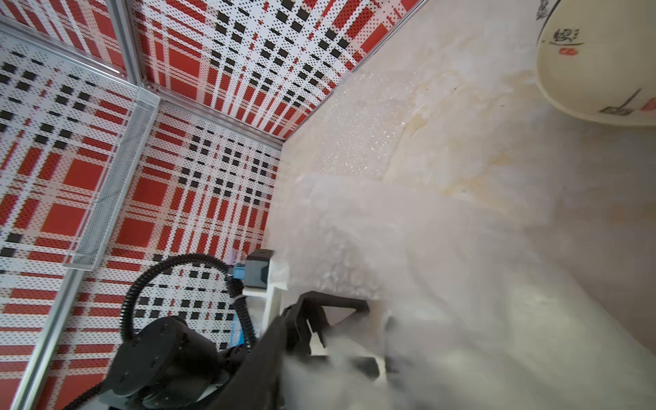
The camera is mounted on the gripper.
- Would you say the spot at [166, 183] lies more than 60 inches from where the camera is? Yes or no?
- no
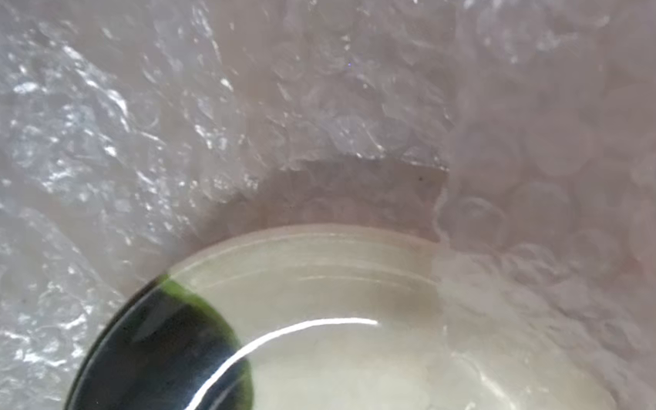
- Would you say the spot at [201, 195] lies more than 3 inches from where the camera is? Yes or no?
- yes
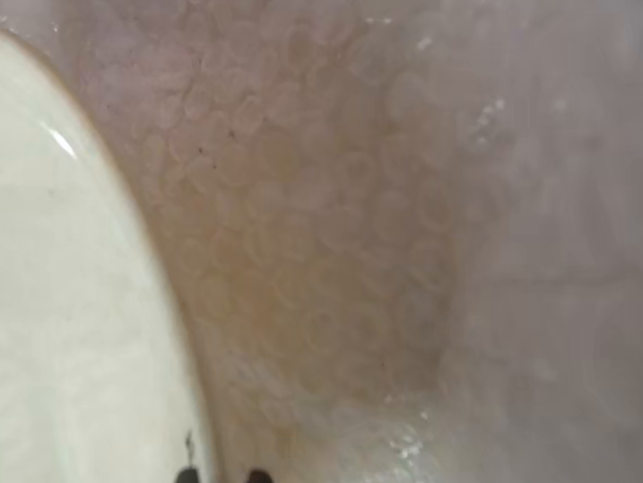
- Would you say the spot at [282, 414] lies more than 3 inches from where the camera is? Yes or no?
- yes
